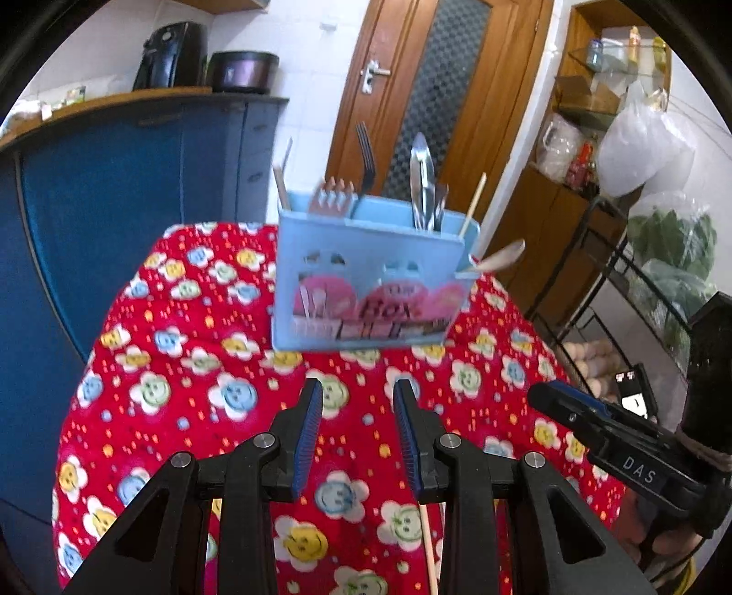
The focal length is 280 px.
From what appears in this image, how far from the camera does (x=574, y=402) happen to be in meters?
0.133

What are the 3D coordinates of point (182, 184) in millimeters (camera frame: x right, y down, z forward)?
(-489, -354, 605)

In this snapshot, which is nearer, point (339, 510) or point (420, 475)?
point (420, 475)

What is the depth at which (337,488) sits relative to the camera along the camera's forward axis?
17.5 cm

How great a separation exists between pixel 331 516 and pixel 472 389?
0.185 metres

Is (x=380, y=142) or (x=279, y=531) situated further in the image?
(x=380, y=142)

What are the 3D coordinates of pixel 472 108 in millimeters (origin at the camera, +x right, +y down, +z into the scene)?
(537, -982, 1013)

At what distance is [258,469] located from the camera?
64 mm

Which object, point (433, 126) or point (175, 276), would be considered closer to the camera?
point (175, 276)

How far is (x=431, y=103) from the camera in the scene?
3.362ft

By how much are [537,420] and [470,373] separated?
9.9cm

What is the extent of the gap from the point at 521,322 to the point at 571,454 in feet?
0.752

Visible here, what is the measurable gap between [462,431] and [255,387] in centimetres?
18.5

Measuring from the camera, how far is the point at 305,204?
22.5 cm

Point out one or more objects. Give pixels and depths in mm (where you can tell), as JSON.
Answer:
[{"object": "blue cabinet", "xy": [115, 206]}, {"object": "cooker", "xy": [245, 71]}, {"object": "wooden door", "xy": [435, 92], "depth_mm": 983}, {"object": "chopstick", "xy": [474, 206]}, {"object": "air fryer", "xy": [172, 55]}, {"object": "red flowered tablecloth", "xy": [192, 366], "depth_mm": 214}]

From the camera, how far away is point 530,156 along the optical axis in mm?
1011

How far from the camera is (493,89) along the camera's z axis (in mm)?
924

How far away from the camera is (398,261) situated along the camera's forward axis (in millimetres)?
213
